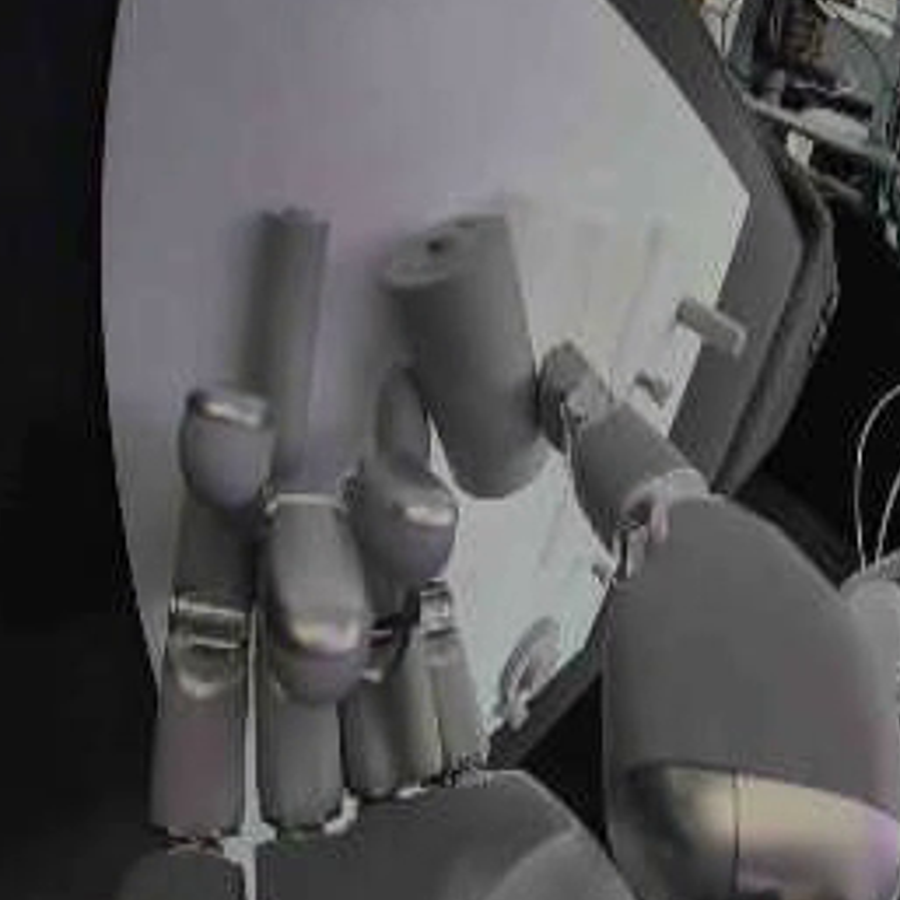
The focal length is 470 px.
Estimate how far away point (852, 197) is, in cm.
98.6
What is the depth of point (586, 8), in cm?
11.7
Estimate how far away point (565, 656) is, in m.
0.433
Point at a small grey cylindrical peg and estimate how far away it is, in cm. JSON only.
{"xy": [453, 288], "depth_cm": 10.3}
